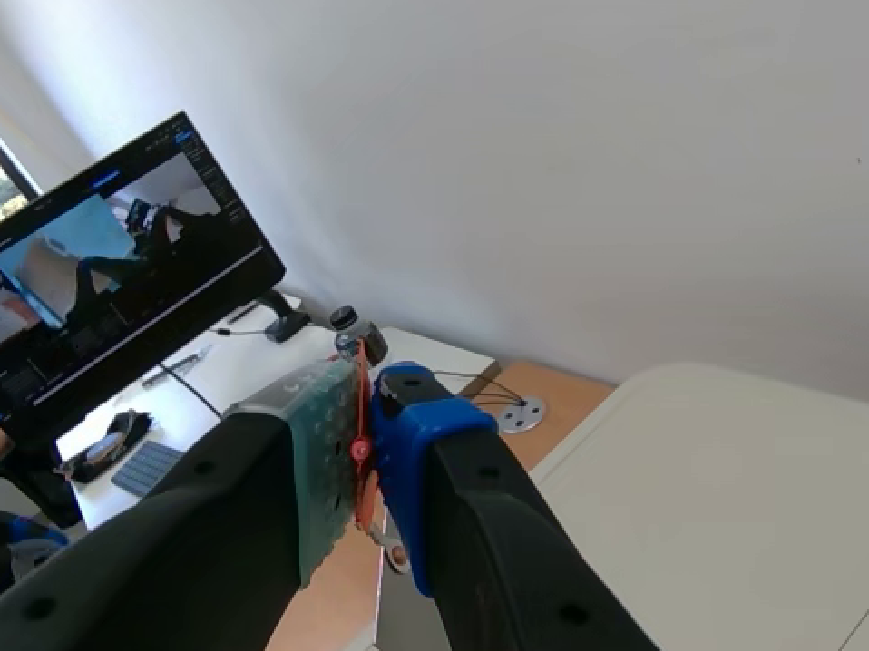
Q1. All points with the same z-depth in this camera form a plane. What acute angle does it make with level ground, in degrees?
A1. 63

